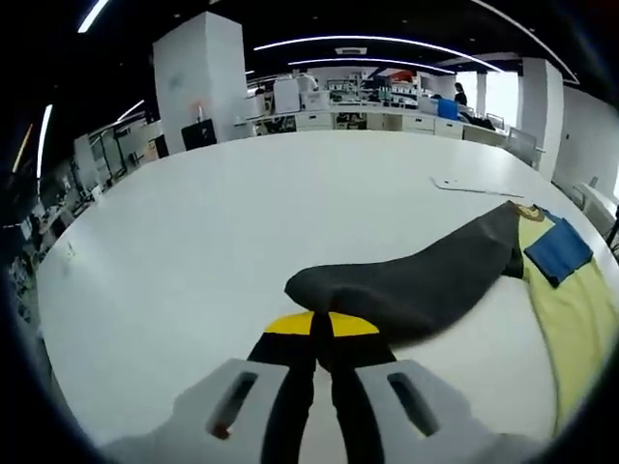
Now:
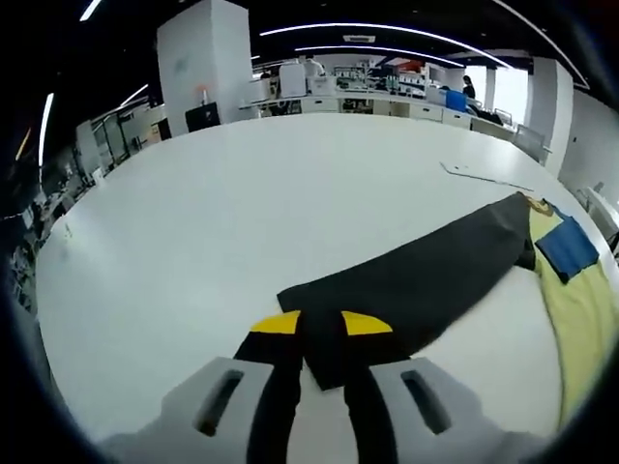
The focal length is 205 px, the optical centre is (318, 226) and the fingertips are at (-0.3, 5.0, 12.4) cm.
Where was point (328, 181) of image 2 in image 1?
[323, 202]
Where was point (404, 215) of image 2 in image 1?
[395, 233]
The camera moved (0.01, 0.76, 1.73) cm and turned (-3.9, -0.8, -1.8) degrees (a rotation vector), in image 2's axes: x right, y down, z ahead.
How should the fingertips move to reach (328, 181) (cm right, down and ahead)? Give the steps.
In image 1: (323, 202)
Lens distortion: small
Corrected for the turn = (323, 202) rotated by (3.9, 0.8, 1.8) degrees = (327, 188)
Parallax in y = 188 − 181 = 7 px, too small to triangulate
Depth ≈ 31.1 cm
Right of the camera ≈ 1.5 cm
Down from the camera ≈ -7.1 cm
From the fingertips = (right, down, depth) − fingertips = (1.5, -7.1, 31.1) − (-0.3, 5.0, 12.4) = (1.8, -12.1, 18.7) cm
If I closed now, would that point be between the fingertips? no
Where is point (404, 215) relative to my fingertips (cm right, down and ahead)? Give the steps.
In image 1: (395, 233)
Lens distortion: small
Corrected for the turn = (395, 233) rotated by (3.9, 0.8, 1.8) degrees = (398, 222)
Parallax in y = 222 − 215 = 7 px, too small to triangulate
Depth ≈ 23.7 cm
Right of the camera ≈ 10.6 cm
Down from the camera ≈ -1.5 cm
From the fingertips = (right, down, depth) − fingertips = (10.6, -1.5, 23.7) − (-0.3, 5.0, 12.4) = (10.9, -6.5, 11.3) cm
If I closed now, would that point be between the fingertips? no
